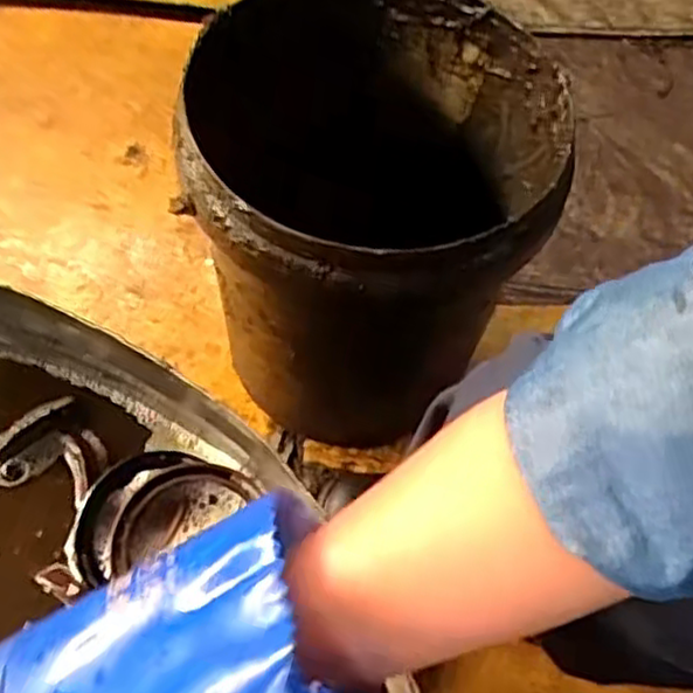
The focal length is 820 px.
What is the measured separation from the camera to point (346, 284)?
0.54m

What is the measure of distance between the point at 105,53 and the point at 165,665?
0.96 meters

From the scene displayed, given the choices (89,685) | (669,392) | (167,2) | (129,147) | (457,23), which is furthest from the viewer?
(167,2)

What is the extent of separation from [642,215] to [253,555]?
2.453 ft

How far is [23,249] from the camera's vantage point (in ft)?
2.97

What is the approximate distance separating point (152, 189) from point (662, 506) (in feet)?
2.63

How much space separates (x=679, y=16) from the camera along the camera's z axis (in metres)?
0.98

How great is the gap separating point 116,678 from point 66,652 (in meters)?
0.03

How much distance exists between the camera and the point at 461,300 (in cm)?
57.0

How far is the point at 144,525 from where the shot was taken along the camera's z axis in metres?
0.45

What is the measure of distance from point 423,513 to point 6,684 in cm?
15.5

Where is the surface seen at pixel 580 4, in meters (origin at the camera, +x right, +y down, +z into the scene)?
(0.288, -0.423, 0.978)

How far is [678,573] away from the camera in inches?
10.16

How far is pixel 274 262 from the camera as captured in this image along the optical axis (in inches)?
21.64

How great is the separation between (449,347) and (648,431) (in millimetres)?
355

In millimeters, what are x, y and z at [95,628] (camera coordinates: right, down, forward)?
(-85, 96, 290)

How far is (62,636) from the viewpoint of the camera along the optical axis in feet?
0.97

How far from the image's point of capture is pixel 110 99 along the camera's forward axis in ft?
3.39

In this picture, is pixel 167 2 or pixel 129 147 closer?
pixel 129 147

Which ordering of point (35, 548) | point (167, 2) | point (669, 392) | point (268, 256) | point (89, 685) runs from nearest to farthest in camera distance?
point (669, 392) < point (89, 685) < point (35, 548) < point (268, 256) < point (167, 2)

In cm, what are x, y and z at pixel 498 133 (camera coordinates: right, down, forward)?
(13.0, -18.2, 68.7)

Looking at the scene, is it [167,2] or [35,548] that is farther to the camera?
[167,2]

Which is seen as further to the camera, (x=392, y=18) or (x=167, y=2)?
(x=167, y=2)
